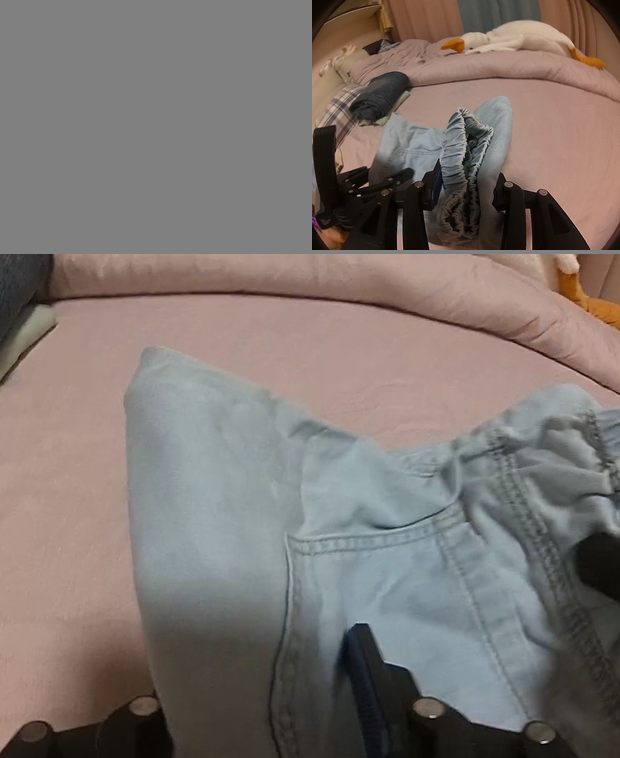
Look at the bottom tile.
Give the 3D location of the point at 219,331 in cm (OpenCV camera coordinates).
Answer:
(-6.9, -13.9, 27.3)

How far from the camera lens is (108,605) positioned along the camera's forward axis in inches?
4.95

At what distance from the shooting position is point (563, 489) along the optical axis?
0.437 ft

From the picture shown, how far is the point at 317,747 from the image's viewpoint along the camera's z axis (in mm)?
95

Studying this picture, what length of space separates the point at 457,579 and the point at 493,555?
0.02 metres

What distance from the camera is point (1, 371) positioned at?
19.9 cm

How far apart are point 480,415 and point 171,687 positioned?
26.6cm

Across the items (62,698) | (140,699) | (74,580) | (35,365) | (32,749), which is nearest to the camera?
(32,749)

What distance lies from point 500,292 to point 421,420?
11.06 inches

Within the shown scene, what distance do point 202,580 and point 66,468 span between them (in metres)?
0.12

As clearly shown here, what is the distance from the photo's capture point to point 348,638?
4.47 inches

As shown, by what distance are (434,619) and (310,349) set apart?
0.22 m

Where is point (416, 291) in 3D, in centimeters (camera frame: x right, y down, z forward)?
(11.2, -22.6, 34.5)

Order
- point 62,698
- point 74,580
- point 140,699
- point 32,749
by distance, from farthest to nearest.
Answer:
point 74,580 → point 62,698 → point 140,699 → point 32,749

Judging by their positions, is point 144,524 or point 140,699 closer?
point 140,699

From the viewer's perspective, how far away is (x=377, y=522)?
15.0cm

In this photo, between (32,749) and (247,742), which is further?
(247,742)

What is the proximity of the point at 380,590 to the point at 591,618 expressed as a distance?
0.288 feet

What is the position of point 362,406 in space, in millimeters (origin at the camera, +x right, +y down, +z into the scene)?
(33, -63, 234)

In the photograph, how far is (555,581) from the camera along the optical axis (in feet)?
0.42

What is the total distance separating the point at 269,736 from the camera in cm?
8.9

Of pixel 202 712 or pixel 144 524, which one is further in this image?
pixel 144 524

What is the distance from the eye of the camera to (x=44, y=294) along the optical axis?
0.27 metres
